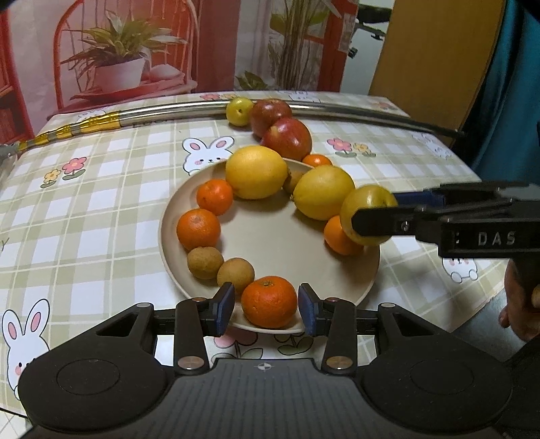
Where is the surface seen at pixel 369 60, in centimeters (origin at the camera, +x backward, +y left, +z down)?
(-93.6, -50.2, -80.5)

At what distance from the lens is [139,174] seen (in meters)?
0.284

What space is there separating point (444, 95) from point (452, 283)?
612 mm

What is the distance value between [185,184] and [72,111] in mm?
623

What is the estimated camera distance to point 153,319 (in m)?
0.089

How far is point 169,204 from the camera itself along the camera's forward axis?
0.717 ft

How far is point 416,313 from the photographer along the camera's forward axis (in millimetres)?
203

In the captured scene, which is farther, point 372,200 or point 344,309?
point 372,200

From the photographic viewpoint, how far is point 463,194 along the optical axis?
5.95 inches

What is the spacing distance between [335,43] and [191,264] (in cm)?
83.7

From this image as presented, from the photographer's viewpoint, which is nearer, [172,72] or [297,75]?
[172,72]

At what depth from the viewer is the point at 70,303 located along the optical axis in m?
0.168

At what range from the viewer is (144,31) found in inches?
17.55

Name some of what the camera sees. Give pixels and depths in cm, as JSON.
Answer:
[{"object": "small yellow fruit", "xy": [239, 111], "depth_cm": 35.5}, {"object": "tangerine", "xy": [268, 301], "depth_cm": 15.2}, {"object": "beige plate", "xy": [270, 236], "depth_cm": 23.9}]

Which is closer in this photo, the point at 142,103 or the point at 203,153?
the point at 203,153

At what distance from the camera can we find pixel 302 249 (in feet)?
0.766

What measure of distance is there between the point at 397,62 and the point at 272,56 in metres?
0.379

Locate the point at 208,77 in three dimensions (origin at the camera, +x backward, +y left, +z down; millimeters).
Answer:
(-632, 166, -444)
